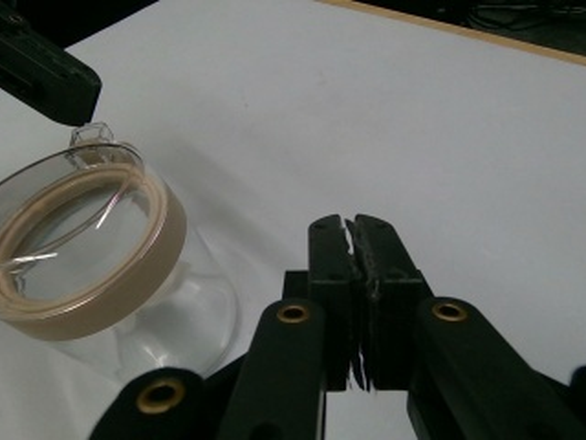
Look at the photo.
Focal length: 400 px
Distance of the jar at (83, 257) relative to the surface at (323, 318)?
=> Estimated: 0.128m.
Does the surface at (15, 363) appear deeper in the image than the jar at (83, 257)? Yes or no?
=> yes
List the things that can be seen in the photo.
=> A clear jar with a beige ring and wire clasp, a black gripper, part of another black device, a white tabletop with a wood-coloured edge, and some dark cables.
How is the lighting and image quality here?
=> The lighting is dim and soft, and the image is slightly grainy and low in resolution.
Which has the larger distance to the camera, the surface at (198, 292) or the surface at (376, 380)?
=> Probably the surface at (198, 292).
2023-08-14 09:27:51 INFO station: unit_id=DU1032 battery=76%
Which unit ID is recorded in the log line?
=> DU1032
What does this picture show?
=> A black robotic gripper with closed fingers is over a white surface, with a clear jar with a beige-rimmed lid on the left and part of another dark device at the upper left.
